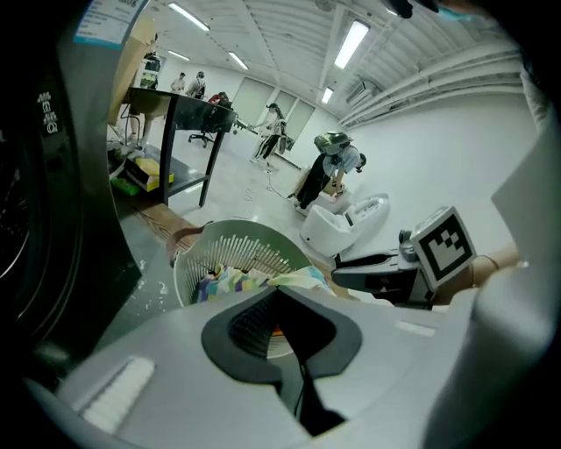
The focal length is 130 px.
please estimate depth for the spot at (x=258, y=181)
1. 723.2 centimeters
2. 227.5 centimeters
3. 334.5 centimeters
4. 491.8 centimeters
2

please estimate depth for the spot at (x=272, y=246)
1. 44.4 centimeters
2. 22.4 centimeters
3. 173.9 centimeters
4. 87.9 centimeters
1

please estimate depth for the spot at (x=175, y=142)
1. 188.7 centimeters
2. 93.0 centimeters
3. 45.8 centimeters
1

